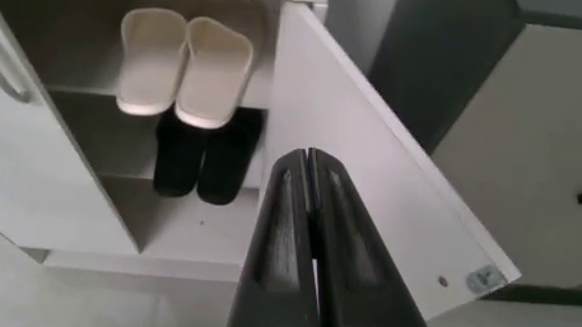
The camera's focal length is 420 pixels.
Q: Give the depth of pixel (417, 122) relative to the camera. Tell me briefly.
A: 61.6 centimeters, roughly.
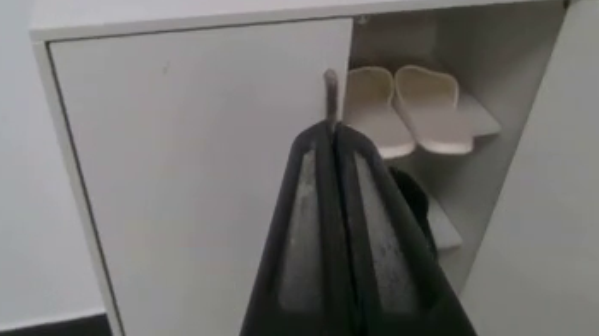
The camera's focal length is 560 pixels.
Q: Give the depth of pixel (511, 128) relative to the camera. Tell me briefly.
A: 64.5 centimeters, roughly.
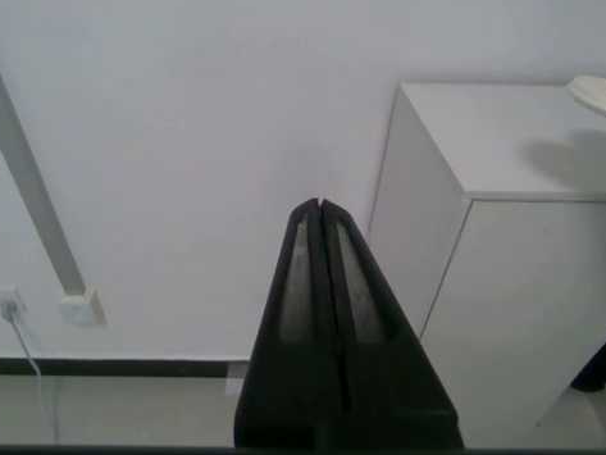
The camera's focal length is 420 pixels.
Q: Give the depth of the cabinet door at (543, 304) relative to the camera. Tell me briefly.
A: 44.2 centimeters, roughly.
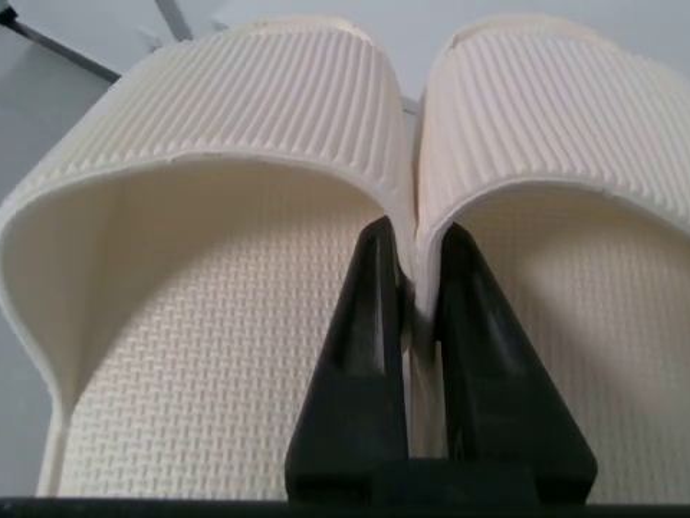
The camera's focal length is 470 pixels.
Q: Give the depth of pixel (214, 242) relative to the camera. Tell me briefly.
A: 24.9 centimeters, roughly.
